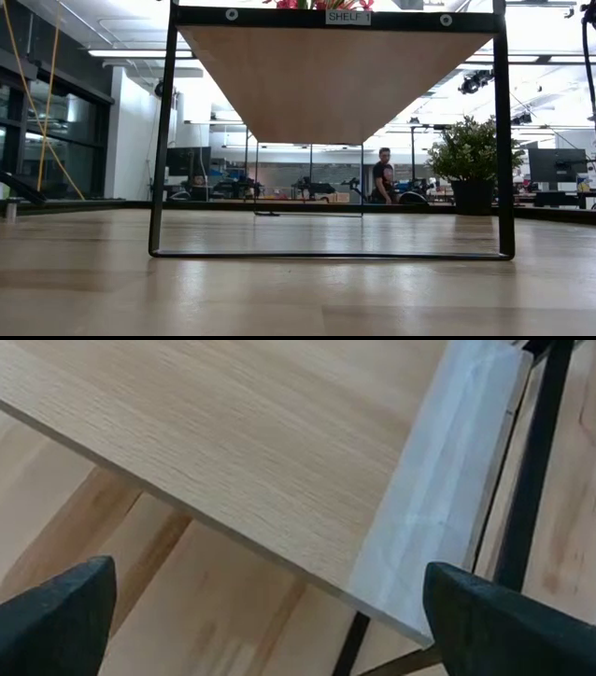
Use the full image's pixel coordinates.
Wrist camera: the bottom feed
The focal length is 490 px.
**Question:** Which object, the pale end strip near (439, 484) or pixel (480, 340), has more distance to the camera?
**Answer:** pixel (480, 340)

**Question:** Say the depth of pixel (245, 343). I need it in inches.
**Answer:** 10.1 in

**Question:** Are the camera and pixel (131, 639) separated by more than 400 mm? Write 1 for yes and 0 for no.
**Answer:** 0

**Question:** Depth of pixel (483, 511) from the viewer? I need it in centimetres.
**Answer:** 24.4 cm

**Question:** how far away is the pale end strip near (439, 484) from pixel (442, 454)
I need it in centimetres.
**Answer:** 1.9 cm

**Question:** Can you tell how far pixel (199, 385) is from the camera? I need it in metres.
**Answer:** 0.237 m

